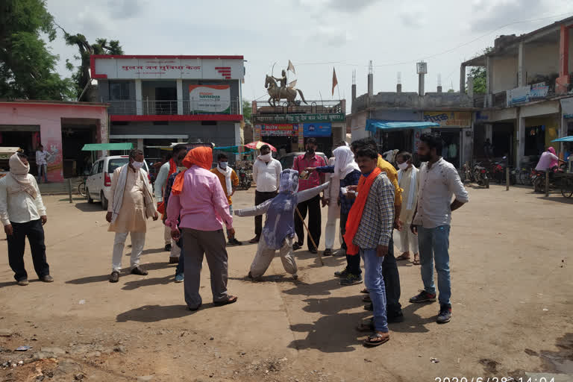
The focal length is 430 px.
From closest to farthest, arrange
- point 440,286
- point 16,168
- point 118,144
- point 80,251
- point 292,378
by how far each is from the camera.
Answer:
point 292,378 < point 440,286 < point 16,168 < point 80,251 < point 118,144

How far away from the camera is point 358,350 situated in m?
3.56

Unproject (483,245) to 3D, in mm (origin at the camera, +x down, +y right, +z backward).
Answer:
(927, 3324, -7340)

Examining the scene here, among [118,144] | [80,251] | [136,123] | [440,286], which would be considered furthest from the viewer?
[136,123]

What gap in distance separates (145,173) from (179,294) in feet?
6.05

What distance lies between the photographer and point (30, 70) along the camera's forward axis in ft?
91.9

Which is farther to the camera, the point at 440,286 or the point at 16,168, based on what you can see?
the point at 16,168

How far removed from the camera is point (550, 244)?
736 cm

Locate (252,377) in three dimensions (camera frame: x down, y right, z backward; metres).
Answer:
(1.36, -0.25, -3.16)

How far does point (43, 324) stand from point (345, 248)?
408 centimetres

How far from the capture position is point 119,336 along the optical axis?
3.86 metres

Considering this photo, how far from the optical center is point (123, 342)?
3.75 m

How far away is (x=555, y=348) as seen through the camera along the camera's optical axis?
3.54 m

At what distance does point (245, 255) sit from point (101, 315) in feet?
9.57

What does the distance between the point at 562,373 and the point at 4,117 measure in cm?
2378

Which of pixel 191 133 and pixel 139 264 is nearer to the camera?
pixel 139 264

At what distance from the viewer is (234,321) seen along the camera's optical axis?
4199mm

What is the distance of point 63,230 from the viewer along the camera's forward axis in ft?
31.7

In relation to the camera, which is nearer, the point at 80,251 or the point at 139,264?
the point at 139,264

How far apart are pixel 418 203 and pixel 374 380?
6.25 feet

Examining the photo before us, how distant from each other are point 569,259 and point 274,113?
23041 mm

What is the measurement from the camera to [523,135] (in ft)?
74.7

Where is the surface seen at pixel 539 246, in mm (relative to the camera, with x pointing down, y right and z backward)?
(922, 4189, -7199)
